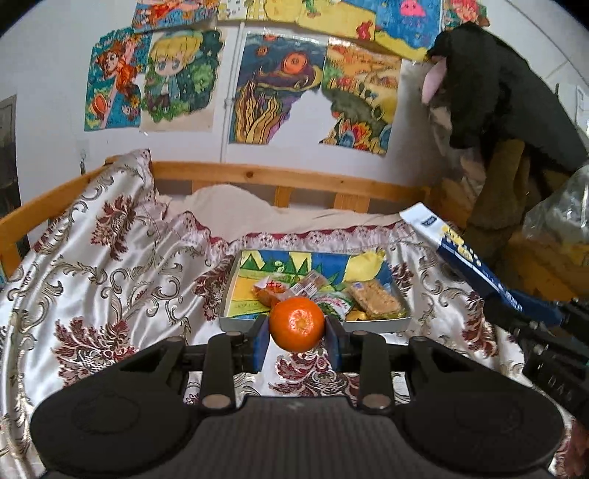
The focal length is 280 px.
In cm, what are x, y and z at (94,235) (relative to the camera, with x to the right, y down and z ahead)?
(-40.2, -4.2, 43.0)

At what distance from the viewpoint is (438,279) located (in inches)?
23.46

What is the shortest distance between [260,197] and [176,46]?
0.583 meters

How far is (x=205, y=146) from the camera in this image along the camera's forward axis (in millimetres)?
775

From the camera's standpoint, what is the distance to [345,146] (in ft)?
2.705

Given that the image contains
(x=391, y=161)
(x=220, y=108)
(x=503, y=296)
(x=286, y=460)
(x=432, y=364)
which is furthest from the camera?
(x=391, y=161)

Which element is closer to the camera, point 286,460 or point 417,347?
point 286,460

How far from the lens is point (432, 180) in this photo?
896mm

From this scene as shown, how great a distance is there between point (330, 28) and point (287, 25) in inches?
5.21

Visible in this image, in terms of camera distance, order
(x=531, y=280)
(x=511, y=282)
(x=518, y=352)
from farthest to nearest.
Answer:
(x=511, y=282) → (x=531, y=280) → (x=518, y=352)

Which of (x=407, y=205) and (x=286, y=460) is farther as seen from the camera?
(x=407, y=205)

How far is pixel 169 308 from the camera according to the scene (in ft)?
1.380

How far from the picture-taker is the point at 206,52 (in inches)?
24.84

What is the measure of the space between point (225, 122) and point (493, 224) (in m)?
0.777

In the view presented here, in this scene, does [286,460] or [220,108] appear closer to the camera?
[286,460]

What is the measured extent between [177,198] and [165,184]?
0.061 m

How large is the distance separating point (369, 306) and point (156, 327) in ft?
1.215

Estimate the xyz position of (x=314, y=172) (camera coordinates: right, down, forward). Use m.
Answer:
(0.051, -0.253, 0.798)

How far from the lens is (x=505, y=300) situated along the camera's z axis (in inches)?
6.23

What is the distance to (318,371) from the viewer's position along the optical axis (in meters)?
0.407

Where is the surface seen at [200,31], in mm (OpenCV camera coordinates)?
(-299, -695, 590)

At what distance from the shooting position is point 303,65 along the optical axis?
0.688 m

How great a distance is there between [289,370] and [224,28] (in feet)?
3.019
